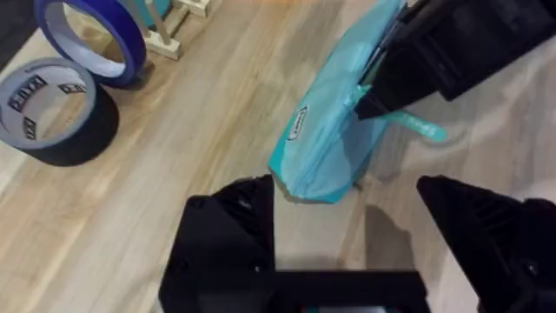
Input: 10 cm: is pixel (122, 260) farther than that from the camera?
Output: Yes
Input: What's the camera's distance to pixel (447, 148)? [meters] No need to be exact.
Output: Somewhere near 0.33 m.
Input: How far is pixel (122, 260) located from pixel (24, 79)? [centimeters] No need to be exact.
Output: approx 20 cm
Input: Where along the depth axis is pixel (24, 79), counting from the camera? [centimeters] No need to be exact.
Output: About 30 cm.
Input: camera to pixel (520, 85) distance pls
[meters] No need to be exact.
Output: Pixel (520, 85) sits about 0.36 m away.
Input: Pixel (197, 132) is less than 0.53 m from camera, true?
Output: Yes
